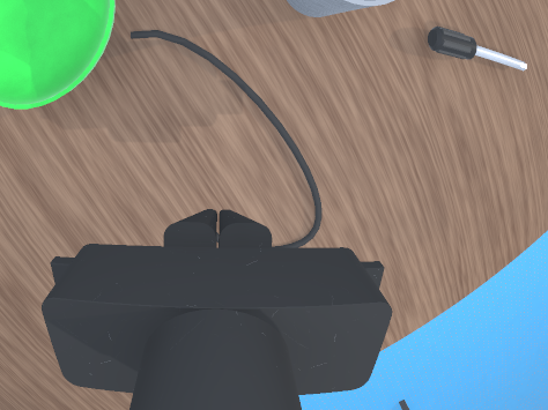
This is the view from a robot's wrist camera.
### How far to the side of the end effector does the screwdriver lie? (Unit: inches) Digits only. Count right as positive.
7.9

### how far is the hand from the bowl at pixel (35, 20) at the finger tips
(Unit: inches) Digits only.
8.6

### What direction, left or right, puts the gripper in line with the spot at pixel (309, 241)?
right

